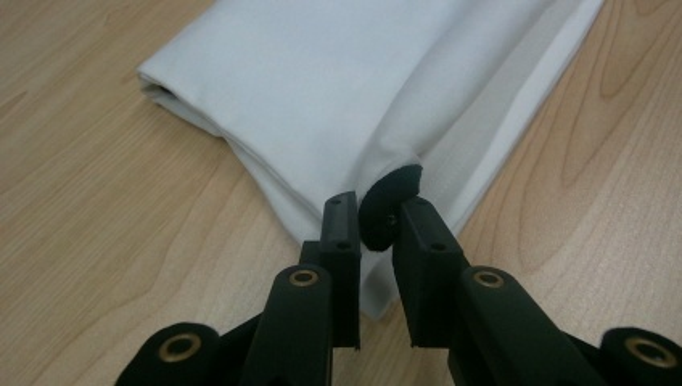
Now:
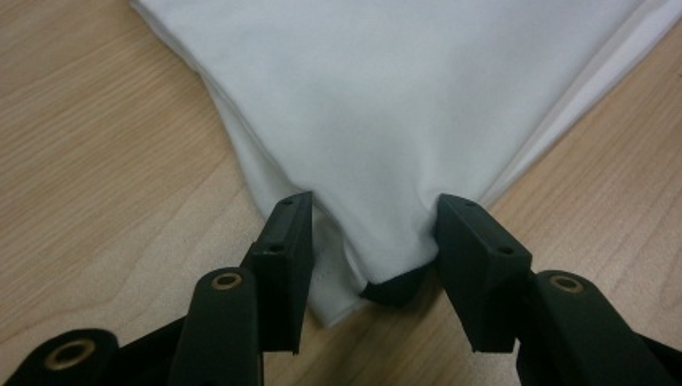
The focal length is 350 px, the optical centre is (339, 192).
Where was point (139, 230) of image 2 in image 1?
[161, 235]
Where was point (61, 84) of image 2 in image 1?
[80, 148]
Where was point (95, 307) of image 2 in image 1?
[139, 298]
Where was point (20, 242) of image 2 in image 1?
[70, 267]
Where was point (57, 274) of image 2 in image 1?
[103, 282]
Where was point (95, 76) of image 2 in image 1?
[105, 136]
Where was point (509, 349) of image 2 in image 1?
on the gripper
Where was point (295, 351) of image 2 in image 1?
on the gripper
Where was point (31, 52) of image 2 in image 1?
[52, 131]
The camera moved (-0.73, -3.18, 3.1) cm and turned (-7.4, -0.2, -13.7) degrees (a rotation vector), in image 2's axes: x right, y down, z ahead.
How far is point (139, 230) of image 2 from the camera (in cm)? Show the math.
Same point in image 1: (161, 235)
Lens distortion: small
With the camera's turn undone = (161, 235) rotated by (7.4, 0.2, 13.7) degrees = (163, 147)
Disparity in y = 147 - 230 = -83 px
Pixels from centre = 147 - 192 = -45 px
Depth = (focal length * move down - pixels from centre * move ahead) / disparity = (350 * (-3.18) - (-45) * 3.1) / (-83) = (-1113 - (-139.5)) / (-83) = -973.5 / (-83) = 11.7 cm
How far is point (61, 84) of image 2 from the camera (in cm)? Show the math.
Same point in image 1: (80, 148)
Lens distortion: small
With the camera's turn undone = (80, 148) rotated by (7.4, 0.2, 13.7) degrees = (96, 39)
Disparity in y = 39 - 84 = -45 px
Pixels from centre = 39 - 192 = -153 px
Depth = (focal length * move down - pixels from centre * move ahead) / disparity = (350 * (-3.18) - (-153) * 3.1) / (-45) = (-1113 - (-474.3)) / (-45) = -638.7 / (-45) = 14.2 cm
